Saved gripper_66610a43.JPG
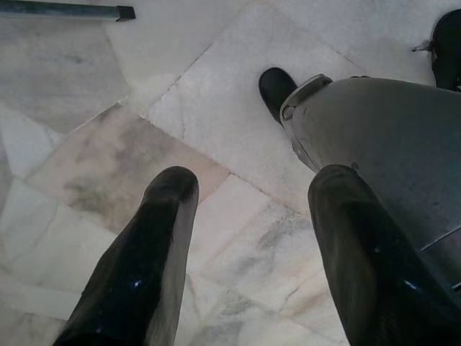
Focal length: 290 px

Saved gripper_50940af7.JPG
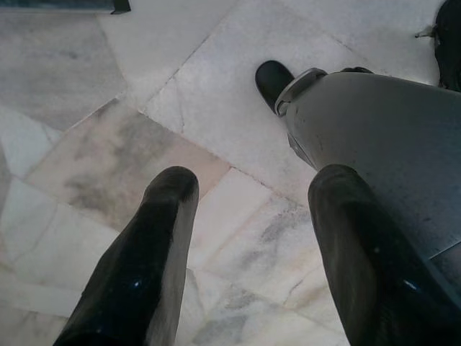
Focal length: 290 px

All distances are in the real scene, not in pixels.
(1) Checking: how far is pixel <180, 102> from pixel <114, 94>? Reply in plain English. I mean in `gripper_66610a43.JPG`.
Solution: Around 0.134 m.
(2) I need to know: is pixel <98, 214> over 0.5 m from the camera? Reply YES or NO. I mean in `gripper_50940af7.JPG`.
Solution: YES
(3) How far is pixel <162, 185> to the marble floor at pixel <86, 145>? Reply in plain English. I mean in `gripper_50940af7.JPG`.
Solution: Best guess: 0.596 m.
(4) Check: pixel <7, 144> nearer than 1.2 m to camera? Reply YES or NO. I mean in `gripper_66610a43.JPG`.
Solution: YES
